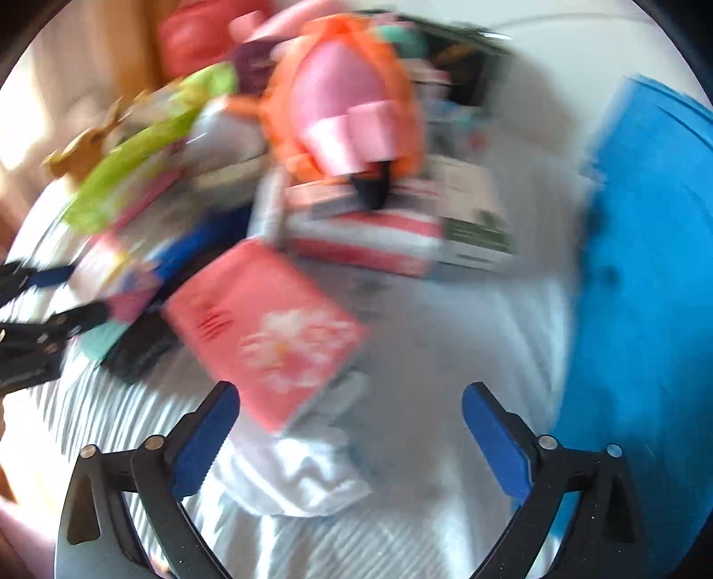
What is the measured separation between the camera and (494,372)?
7.59 inches

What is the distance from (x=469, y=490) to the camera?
0.153 metres

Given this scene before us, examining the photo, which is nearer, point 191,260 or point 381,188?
point 381,188

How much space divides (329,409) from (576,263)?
12.86 inches

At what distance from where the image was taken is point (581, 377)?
0.618ft

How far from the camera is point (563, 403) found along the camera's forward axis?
18.4 cm

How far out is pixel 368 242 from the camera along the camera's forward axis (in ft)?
0.661

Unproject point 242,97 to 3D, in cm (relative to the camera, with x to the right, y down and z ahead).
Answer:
(-9.3, -17.6, 17.1)

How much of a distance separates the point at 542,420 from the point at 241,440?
234 mm

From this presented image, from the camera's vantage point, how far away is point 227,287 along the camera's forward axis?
0.488 feet

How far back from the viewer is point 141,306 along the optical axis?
15.4 cm

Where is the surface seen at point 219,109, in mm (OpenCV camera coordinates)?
(-111, -164, 169)

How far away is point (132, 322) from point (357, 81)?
21.2 cm

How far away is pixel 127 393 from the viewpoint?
0.154m

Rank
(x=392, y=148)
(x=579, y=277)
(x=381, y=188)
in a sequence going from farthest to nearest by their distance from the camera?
1. (x=579, y=277)
2. (x=381, y=188)
3. (x=392, y=148)

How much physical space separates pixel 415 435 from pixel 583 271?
28.8 centimetres

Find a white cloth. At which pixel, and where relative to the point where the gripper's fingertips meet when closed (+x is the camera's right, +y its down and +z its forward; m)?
(293, 480), offset (-0.035, 0.067, 0.006)

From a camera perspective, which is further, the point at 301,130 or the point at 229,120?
the point at 229,120

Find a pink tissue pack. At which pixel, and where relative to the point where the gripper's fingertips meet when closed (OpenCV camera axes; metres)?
[267,329], offset (-0.046, -0.023, 0.010)
